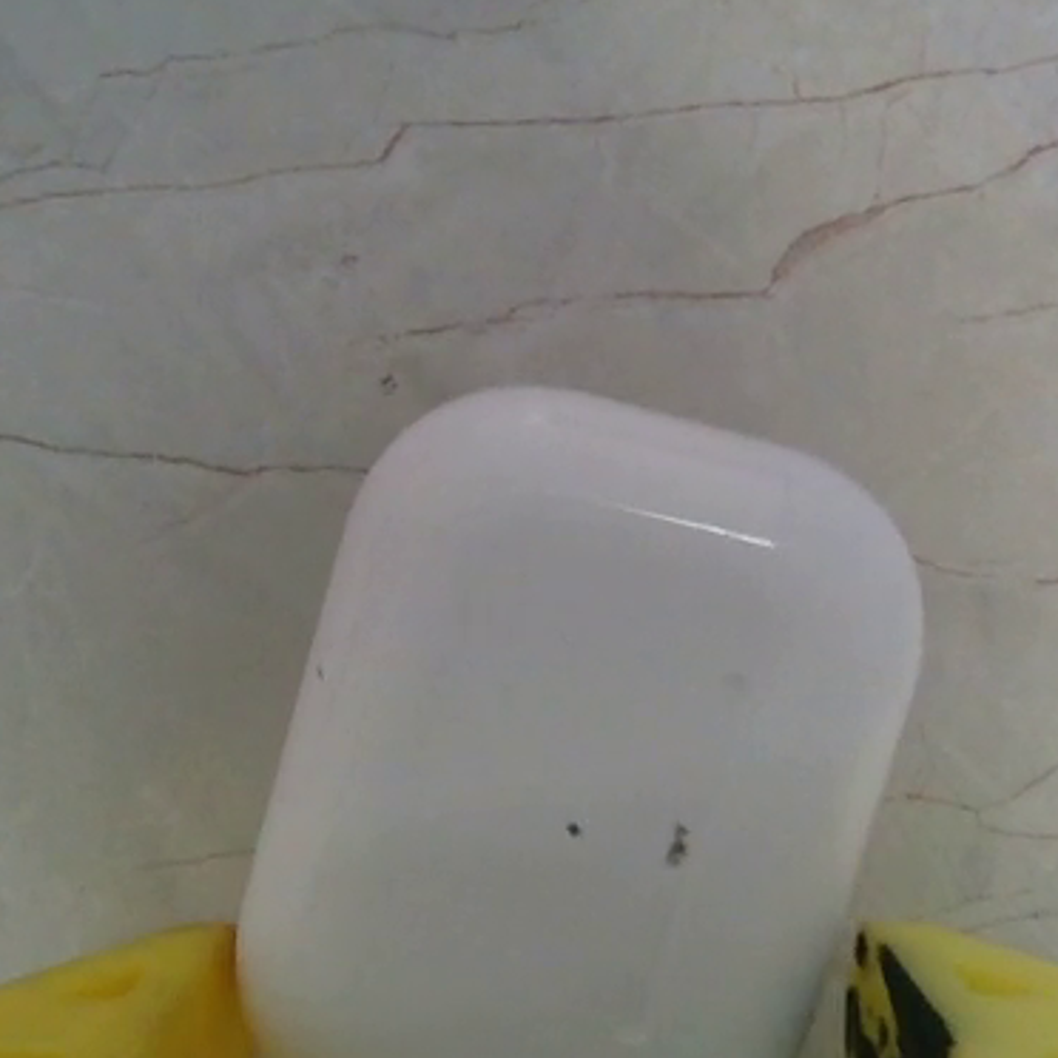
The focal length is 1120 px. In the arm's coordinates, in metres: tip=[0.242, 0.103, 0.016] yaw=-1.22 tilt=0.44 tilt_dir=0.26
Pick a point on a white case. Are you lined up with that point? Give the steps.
White case: at (587, 786)
Going straight down, the gripper lands at: (547, 982)
Error right in the image ≈ 0.002 m
Error up in the image ≈ 0.020 m
Image right, in the arm's axes = (cos(yaw), sin(yaw)) = (cos(-1.22), sin(-1.22)) = (0.344, -0.939)
Image up, in the arm's axes = (-sin(yaw), cos(yaw)) = (0.939, 0.344)
Move = error right × image right + error up × image up = 0.002 × (0.344, -0.939) + 0.020 × (0.939, 0.344) = (0.019, 0.005) m
Goal = tip + move = (0.242, 0.103) + (0.019, 0.005) = (0.261, 0.108) m
Distance to move = √(0.019² + 0.005²) = 0.01965 m
Lined up (within 0.02 m)? 0.01965 < 0.02, so yes
